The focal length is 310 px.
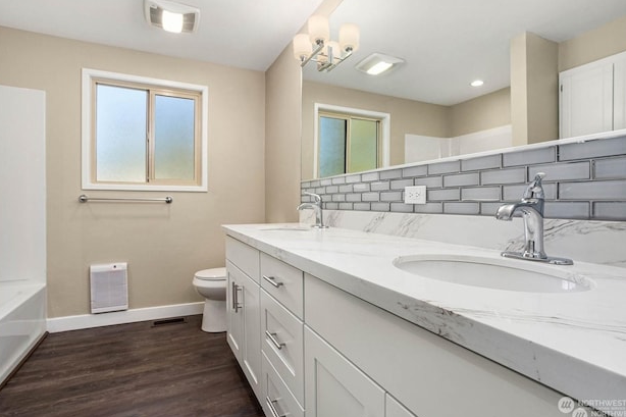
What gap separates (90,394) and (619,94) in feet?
7.92

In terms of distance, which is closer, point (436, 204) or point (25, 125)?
point (436, 204)

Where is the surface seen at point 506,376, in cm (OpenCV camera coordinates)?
(24, 21, 38)

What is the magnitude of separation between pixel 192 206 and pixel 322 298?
2256 mm

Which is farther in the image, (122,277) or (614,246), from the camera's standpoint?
(122,277)

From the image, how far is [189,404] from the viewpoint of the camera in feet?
4.95

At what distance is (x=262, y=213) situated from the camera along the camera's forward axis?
3.05m

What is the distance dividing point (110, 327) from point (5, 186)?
127 cm

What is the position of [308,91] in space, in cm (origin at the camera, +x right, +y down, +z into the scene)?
(-3, -85, 221)

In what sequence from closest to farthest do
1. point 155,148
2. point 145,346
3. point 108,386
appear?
point 108,386
point 145,346
point 155,148

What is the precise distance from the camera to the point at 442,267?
0.93 meters

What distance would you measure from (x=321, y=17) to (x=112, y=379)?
2426 mm

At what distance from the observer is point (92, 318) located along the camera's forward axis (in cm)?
243

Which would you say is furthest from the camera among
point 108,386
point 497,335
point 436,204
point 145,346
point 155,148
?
point 155,148

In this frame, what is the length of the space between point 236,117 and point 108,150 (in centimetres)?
111

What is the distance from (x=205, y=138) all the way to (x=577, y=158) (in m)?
2.64

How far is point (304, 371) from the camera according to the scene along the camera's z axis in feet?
2.99

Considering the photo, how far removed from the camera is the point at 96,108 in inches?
98.8

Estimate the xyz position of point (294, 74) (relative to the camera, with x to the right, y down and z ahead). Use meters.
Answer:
(-0.15, -1.06, 2.42)

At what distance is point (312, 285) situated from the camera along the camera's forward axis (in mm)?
857

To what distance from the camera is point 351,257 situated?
2.82 ft

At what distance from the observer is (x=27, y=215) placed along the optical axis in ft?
7.32

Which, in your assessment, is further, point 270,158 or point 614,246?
point 270,158
